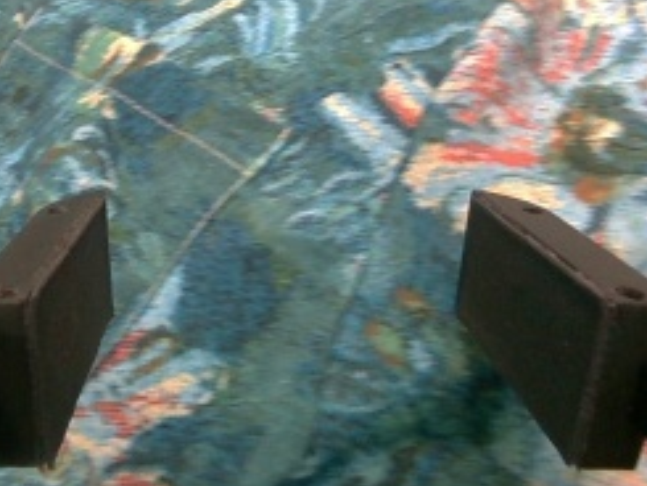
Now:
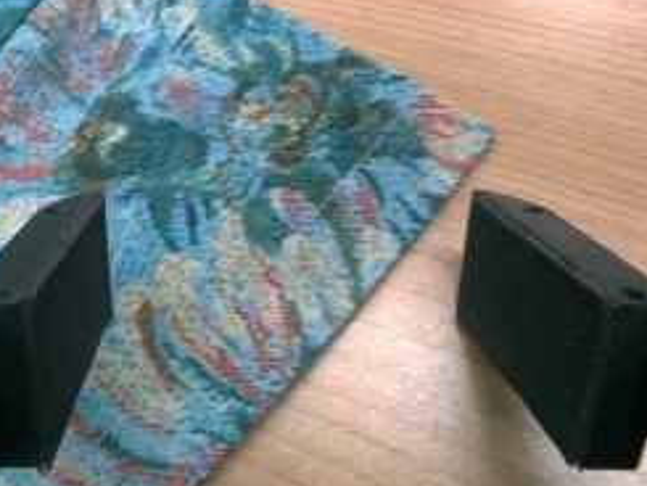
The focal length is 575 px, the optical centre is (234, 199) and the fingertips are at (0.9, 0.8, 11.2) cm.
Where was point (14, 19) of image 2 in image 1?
out of view
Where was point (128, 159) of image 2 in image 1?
[633, 158]
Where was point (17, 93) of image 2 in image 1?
[500, 73]
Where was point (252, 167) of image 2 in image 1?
out of view
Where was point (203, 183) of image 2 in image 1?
out of view
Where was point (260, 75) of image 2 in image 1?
out of view
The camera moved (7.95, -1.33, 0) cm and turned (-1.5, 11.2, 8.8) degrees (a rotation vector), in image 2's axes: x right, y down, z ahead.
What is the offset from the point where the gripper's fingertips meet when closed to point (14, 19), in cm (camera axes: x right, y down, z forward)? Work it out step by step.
Same point in image 1: out of view, so can't triangulate
Depth by eye ≈ 14.1 cm
Right of the camera = (x - centre x) * depth / focal length = (14 - 234) * 14.1 / 575 = -5.4 cm
Down from the camera = (y - centre y) * depth / focal length = (19 - 199) * 14.1 / 575 = -4.4 cm
From the fingertips = (right, down, depth) - fingertips = (-5.4, -4.4, 14.1) - (0.9, 0.8, 11.2) = (-6.3, -5.2, 2.9) cm
Between the fingers? no
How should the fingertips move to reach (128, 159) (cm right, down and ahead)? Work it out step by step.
Same point in image 1: (633, 158)
Lens distortion: small
With the camera's turn undone = (633, 158) rotated by (1.5, -11.2, -8.8) degrees = (476, 101)
Disparity in x = 476 - 128 = 348 px
Pixels from centre = 476 - 234 = 242 px
Depth = (focal length * move right - pixels from centre * move ahead) / disparity = (575 * 7.95 - 242 * 0) / 348 = (4571.25 - 0) / 348 = 4571.25 / 348 = 13.1 cm
Right of the camera = (x - centre x) * depth / focal length = (128 - 234) * 13.1 / 575 = -2.4 cm
Down from the camera = (y - centre y) * depth / focal length = (159 - 199) * 13.1 / 575 = -0.9 cm
From the fingertips = (right, down, depth) - fingertips = (-2.4, -0.9, 13.1) - (0.9, 0.8, 11.2) = (-3.3, -1.7, 1.9) cm
Between the fingers? no
